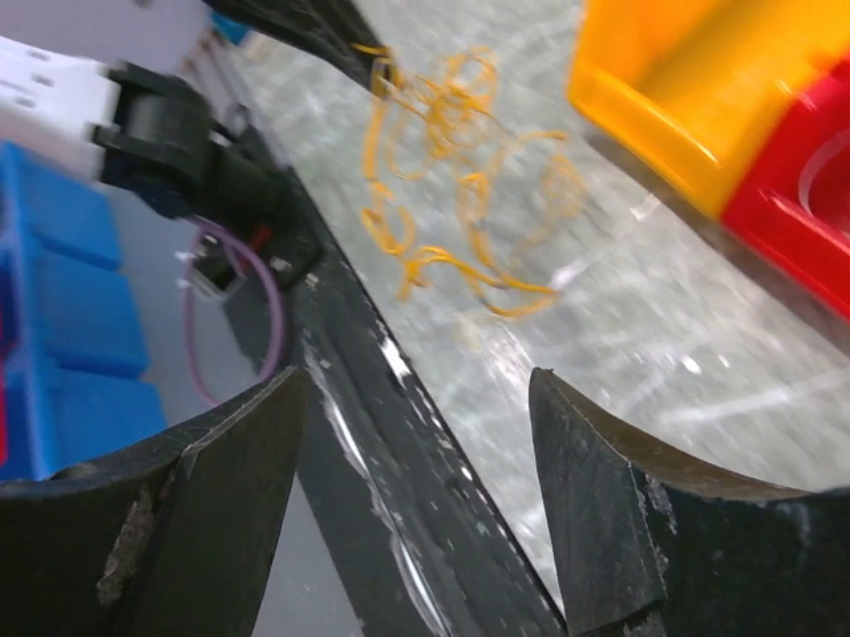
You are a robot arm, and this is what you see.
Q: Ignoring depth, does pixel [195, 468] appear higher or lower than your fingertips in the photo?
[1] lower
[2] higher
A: 1
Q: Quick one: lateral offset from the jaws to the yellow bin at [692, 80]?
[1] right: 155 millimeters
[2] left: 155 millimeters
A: 1
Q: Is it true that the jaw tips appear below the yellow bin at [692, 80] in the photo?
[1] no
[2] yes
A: 2
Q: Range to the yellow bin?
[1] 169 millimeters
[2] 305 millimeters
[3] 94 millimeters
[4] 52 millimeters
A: 2
